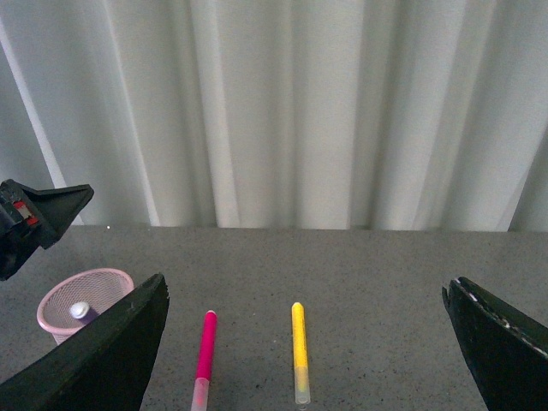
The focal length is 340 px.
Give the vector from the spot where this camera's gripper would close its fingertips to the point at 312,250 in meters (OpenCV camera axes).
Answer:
(0.059, 0.047, 0.485)

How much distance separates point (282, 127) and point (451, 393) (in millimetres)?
434

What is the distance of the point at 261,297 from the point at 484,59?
488 millimetres

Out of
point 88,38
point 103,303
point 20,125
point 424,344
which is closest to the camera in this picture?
point 103,303

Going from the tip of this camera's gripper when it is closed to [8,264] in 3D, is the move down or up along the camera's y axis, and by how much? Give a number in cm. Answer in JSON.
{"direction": "down", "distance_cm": 2.6}

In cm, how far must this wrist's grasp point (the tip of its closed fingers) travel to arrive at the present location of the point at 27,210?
29.3

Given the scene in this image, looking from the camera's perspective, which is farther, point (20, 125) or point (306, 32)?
point (20, 125)

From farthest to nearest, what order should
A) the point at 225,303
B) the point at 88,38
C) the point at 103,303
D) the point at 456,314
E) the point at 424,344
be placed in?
1. the point at 88,38
2. the point at 225,303
3. the point at 424,344
4. the point at 103,303
5. the point at 456,314

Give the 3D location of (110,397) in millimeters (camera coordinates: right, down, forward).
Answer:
(-35, 41, 73)

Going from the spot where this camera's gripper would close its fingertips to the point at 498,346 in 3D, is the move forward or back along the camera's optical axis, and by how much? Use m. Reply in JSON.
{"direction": "back", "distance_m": 0.022}

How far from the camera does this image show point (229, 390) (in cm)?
36.6

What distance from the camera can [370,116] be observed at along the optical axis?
56.8 centimetres

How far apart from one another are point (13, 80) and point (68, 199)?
1.238ft

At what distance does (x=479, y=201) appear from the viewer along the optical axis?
618mm

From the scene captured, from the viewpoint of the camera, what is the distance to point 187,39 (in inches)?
20.06

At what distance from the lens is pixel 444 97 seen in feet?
1.679

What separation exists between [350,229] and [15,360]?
1.740 feet

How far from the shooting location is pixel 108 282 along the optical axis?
0.361 metres

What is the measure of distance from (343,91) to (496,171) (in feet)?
1.005

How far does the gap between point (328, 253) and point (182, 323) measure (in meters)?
0.260

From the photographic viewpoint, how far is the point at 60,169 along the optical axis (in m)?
0.595

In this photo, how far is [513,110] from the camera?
0.528 m

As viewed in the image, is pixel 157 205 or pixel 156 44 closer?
pixel 156 44

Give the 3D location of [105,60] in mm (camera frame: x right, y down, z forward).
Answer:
(-261, -231, 523)

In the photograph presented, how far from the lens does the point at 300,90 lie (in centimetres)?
53.4

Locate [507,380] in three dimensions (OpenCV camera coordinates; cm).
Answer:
(5.2, 3.8, 7.6)

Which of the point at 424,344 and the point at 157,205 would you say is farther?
the point at 157,205
